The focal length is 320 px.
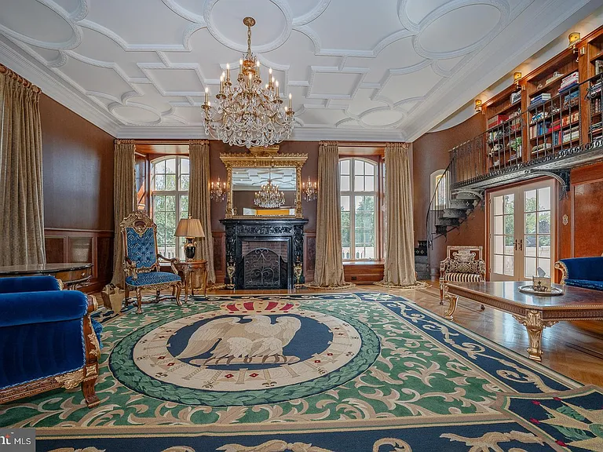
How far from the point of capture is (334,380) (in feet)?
7.96

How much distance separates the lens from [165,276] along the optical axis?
499 centimetres

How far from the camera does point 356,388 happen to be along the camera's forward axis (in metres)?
2.32

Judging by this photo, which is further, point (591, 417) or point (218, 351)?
point (218, 351)

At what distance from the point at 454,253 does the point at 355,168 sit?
3.55m

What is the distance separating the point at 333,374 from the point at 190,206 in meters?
5.39

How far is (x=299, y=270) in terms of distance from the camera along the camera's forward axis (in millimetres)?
6863

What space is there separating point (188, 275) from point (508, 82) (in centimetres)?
683

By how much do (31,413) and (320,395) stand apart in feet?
6.08

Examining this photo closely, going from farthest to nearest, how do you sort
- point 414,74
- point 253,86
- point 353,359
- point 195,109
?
point 195,109, point 414,74, point 253,86, point 353,359

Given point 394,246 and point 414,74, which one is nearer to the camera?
point 414,74

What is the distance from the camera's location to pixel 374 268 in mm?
7602

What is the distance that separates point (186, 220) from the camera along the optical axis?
5887 millimetres

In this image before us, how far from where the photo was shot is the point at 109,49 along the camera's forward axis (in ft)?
13.2

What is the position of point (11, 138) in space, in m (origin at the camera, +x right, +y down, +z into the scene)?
(-3.85, -1.16, 4.18)

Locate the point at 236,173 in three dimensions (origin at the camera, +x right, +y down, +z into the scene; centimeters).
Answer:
(-146, -119, 710)

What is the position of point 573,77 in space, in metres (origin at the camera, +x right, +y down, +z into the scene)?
(3.93, -2.15, 4.55)

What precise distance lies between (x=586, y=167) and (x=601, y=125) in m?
0.99

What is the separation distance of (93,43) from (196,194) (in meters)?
3.46

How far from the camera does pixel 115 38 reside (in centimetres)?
377

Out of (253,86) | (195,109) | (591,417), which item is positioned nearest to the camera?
(591,417)

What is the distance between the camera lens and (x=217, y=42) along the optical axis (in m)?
3.90
